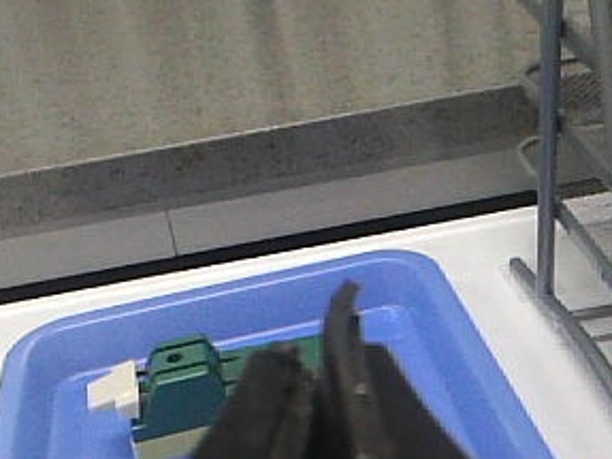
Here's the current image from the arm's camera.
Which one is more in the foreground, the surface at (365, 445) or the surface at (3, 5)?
the surface at (365, 445)

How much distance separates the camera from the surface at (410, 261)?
approx. 647 millimeters

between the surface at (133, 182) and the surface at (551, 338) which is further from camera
the surface at (133, 182)

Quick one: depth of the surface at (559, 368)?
approx. 583 millimeters

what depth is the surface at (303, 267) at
approx. 657 millimeters

